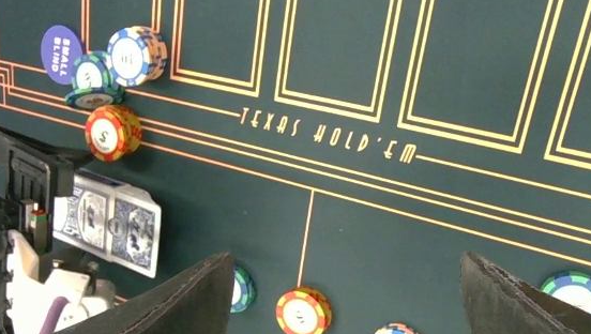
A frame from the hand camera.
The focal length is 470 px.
### Checking: how far is the surface at [494, 190] from the surface at [222, 149] (inches)?
Approx. 7.9 in

### The surface at [517, 82] — depth (inches)?
Approx. 10.4 in

### For the log: distance between the surface at [567, 199] and the surface at [450, 185] (inches)?
Approx. 2.8 in

### From the camera's viewpoint, is the surface at [494, 190] closer in than the surface at [282, 72]?
Yes

### In this picture, how far from the camera is the surface at [222, 149] (inches)?
Approx. 14.3 in

### Has the surface at [25, 273] got more than 20 in of space between it and the camera?
No

